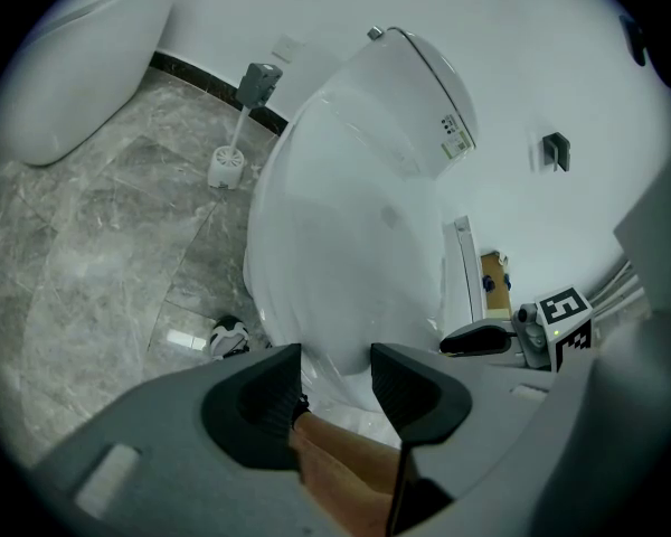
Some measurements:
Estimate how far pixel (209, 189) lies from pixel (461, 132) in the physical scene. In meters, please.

0.754 meters

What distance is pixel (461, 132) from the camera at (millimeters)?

302 millimeters

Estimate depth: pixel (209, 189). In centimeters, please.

43.9 centimeters

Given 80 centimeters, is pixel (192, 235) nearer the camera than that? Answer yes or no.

Yes

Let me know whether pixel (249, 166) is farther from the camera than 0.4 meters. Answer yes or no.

Yes

